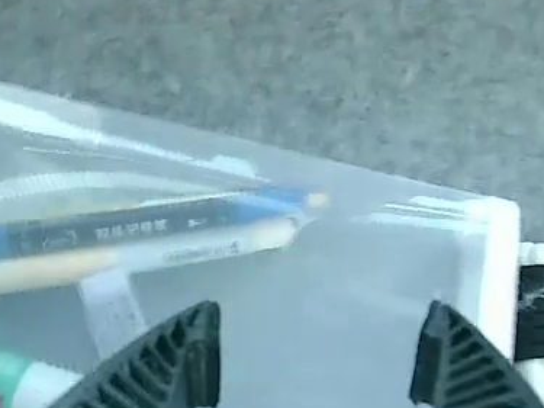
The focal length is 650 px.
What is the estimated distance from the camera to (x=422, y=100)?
10.94 inches

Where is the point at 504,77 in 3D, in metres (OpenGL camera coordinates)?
(0.102, 0.055, -0.287)

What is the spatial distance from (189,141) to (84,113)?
0.04 m

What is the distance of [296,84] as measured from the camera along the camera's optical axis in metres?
0.28

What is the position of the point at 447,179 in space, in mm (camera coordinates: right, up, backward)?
(70, 10, -261)

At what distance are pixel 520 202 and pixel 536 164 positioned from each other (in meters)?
0.02

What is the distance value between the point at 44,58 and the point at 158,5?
0.181ft

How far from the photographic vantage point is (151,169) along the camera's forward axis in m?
0.25

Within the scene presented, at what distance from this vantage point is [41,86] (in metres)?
0.26

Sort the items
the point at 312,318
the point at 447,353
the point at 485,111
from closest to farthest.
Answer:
the point at 447,353 → the point at 312,318 → the point at 485,111

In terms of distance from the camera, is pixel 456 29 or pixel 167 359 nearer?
pixel 167 359

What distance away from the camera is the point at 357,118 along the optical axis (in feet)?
0.89

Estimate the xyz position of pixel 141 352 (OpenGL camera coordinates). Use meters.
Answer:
(-0.023, -0.026, -0.114)

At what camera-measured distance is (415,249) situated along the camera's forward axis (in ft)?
0.80

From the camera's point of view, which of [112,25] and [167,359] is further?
[112,25]

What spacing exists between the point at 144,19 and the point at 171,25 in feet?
0.04

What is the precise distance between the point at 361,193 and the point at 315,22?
0.286ft

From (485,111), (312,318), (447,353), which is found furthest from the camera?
(485,111)

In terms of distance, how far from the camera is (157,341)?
0.12 metres

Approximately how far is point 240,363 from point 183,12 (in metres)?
0.16

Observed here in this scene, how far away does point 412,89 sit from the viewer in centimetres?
28.0

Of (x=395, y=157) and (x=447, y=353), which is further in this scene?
(x=395, y=157)

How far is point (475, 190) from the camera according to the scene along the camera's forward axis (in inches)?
10.20
